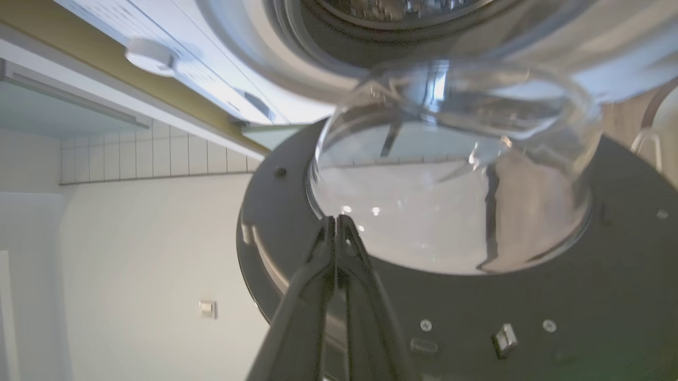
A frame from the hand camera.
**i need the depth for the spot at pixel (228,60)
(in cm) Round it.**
Roughly 33 centimeters.

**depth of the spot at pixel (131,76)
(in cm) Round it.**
The depth is 31 centimeters.

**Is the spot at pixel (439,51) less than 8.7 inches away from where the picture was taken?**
No.

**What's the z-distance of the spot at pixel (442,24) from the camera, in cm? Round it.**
Maybe 30 centimeters.

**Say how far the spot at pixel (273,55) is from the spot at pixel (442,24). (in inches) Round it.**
Just about 8 inches.

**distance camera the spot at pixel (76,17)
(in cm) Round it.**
The spot at pixel (76,17) sits about 24 centimeters away.

